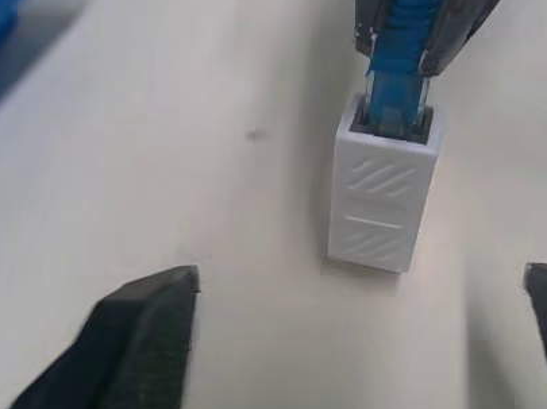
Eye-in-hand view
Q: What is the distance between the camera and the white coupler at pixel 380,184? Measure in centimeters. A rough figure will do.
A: 11 centimeters
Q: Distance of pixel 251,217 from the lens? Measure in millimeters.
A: 141 millimeters
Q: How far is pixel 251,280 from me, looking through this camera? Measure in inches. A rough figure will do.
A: 5 inches
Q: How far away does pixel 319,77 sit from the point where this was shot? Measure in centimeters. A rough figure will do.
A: 18 centimeters
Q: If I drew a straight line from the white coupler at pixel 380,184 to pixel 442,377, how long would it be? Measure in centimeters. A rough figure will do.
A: 4 centimeters
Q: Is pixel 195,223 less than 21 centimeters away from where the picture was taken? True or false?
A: true
